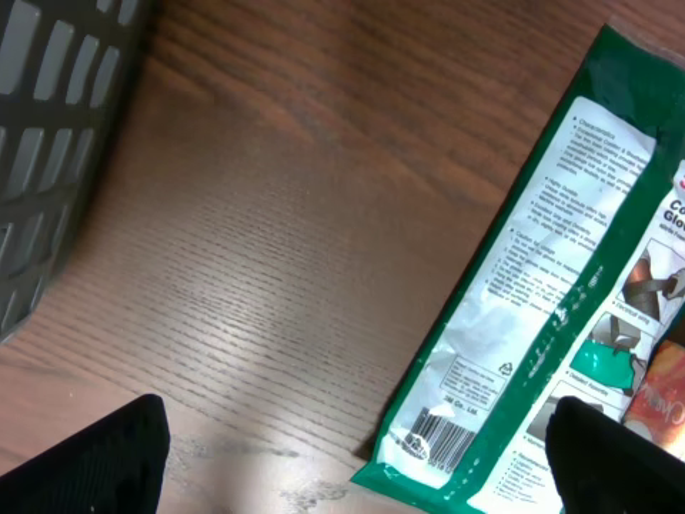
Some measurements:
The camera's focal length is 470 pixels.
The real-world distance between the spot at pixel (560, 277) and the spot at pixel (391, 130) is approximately 13 cm.
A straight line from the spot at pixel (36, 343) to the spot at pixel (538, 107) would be 32 cm long.
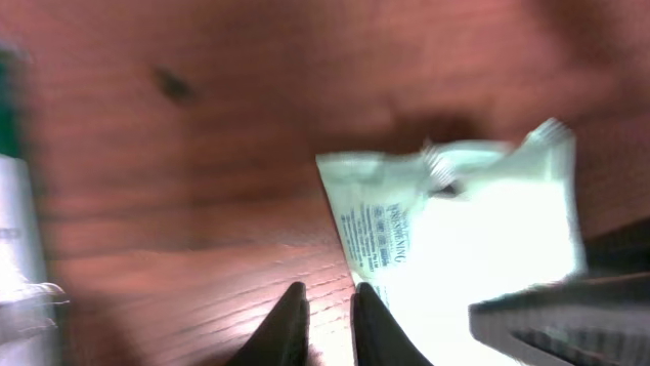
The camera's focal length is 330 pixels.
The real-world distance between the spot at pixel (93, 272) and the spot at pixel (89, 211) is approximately 2 cm.
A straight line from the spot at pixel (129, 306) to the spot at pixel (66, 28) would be 11 cm long.
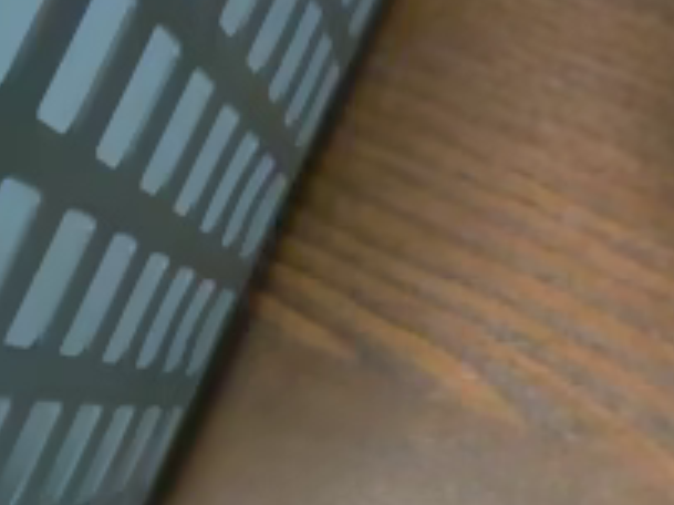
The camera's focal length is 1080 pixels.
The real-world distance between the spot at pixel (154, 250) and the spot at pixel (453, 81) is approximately 16 cm.
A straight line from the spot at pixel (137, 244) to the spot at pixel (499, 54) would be 18 cm long.
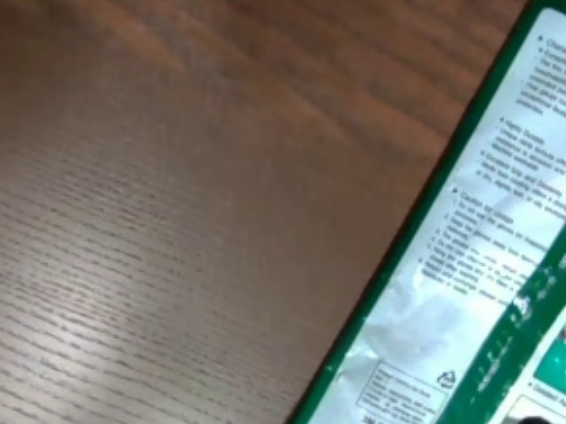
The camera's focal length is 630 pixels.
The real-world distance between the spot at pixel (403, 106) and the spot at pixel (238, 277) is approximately 10 cm.
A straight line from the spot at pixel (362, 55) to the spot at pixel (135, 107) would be 9 cm long.
